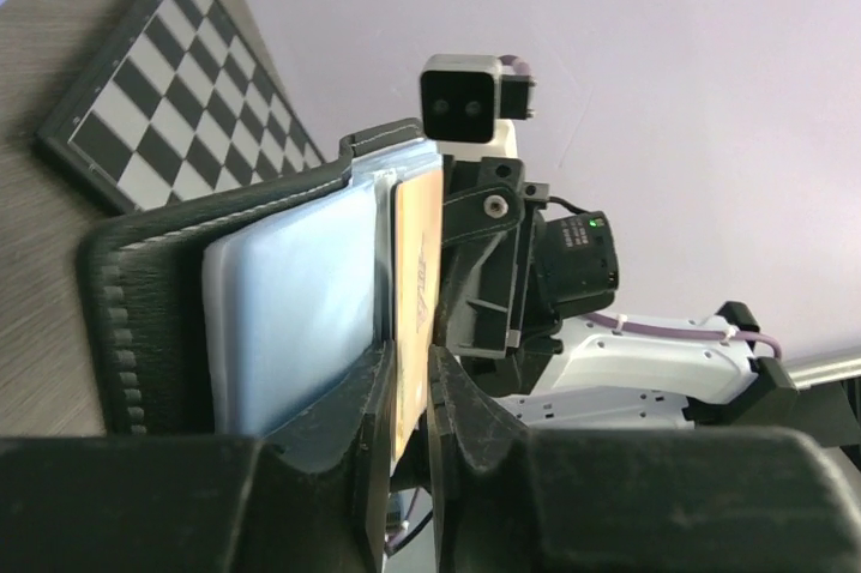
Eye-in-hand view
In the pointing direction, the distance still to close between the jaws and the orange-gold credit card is 3.7 centimetres.
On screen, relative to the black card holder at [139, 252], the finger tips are lower.
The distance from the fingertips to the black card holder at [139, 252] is 8.4 centimetres.
